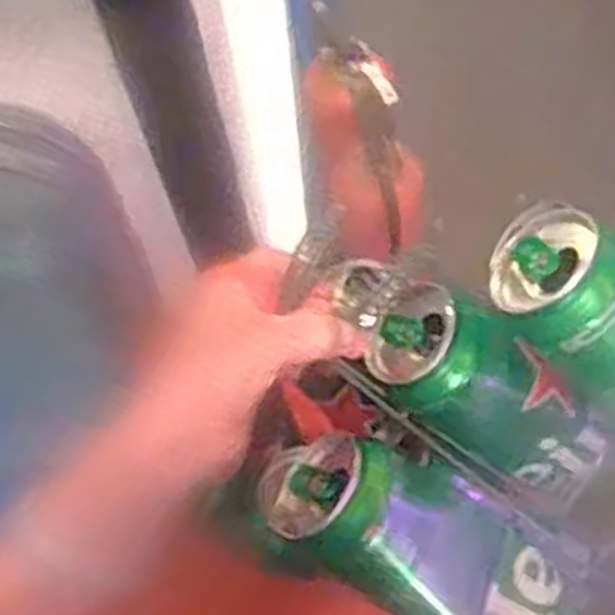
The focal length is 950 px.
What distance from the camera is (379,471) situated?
45.0 centimetres

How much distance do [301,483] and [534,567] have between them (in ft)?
0.445

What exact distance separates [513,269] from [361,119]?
1.079m

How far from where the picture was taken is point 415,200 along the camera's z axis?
1.474m

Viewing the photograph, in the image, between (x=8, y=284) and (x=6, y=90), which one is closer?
(x=6, y=90)

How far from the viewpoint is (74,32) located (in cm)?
77.4

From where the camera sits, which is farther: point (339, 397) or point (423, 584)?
point (339, 397)

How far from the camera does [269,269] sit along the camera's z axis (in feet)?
1.652

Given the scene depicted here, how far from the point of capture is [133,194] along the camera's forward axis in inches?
37.12

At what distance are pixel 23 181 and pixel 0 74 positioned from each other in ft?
0.463

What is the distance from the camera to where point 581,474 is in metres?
0.543

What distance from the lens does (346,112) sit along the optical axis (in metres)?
1.484

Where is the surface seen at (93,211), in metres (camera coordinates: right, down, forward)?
(-0.212, -0.096, 0.956)

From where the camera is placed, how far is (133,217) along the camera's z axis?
97.1 cm

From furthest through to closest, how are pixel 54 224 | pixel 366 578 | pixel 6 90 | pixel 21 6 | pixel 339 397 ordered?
pixel 54 224 → pixel 6 90 → pixel 21 6 → pixel 339 397 → pixel 366 578

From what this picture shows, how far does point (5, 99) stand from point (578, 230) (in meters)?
0.553

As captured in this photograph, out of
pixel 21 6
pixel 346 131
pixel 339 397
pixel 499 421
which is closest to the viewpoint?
pixel 499 421

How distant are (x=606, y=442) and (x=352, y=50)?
112.3 centimetres

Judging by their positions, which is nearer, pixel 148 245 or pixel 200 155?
pixel 200 155

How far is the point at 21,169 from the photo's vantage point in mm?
883

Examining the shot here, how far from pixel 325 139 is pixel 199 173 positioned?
668 mm

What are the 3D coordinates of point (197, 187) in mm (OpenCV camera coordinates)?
(-99, -109, 863)

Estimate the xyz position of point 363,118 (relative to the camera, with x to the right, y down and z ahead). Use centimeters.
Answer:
(8.7, -29.8, 148.6)
